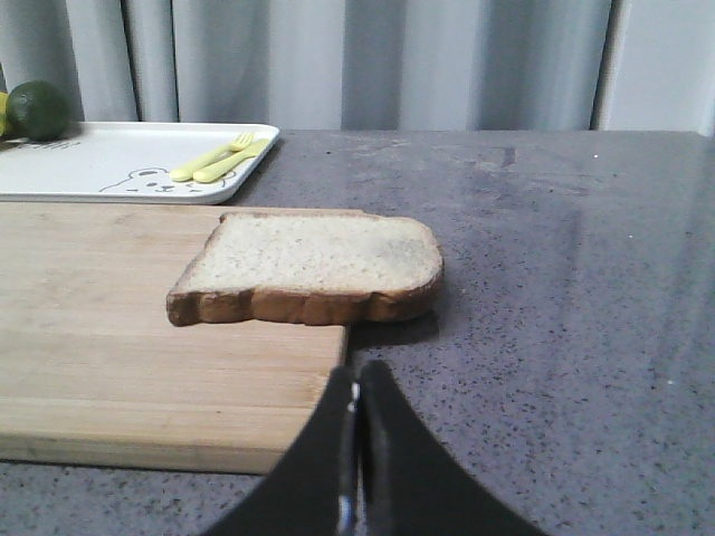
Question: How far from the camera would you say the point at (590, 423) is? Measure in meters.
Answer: 0.232

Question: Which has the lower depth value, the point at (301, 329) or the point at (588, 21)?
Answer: point at (301, 329)

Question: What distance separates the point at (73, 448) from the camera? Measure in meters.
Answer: 0.210

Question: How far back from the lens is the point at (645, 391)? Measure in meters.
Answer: 0.251

